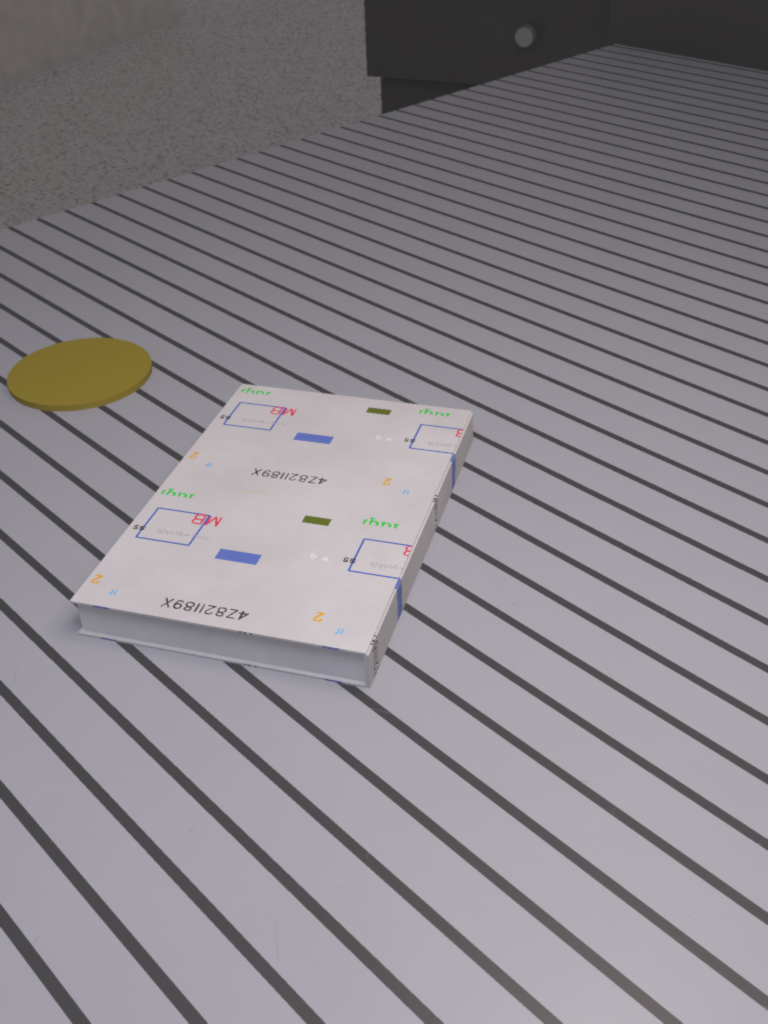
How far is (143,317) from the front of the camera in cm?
72.4

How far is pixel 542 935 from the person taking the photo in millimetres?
345

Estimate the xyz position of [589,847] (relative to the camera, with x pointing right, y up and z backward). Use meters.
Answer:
(0.070, -0.115, -0.372)

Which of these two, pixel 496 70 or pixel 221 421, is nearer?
pixel 221 421

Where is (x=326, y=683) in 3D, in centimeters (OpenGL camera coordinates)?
(-2.3, -6.9, -44.0)

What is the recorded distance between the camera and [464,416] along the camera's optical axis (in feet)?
1.87

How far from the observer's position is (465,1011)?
32.6 centimetres

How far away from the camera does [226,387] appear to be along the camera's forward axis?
64.3 cm

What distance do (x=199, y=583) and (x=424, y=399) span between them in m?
0.21

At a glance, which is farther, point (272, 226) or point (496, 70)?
point (496, 70)

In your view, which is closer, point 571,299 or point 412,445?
point 412,445

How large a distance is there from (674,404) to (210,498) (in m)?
0.27

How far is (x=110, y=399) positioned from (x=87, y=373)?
35mm

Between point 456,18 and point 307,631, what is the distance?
4.109 ft

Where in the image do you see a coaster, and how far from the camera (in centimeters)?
(79, 374), 65.3 centimeters

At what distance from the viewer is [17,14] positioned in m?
4.04

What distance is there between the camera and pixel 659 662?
0.44 metres

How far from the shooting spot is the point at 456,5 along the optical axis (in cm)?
145.1
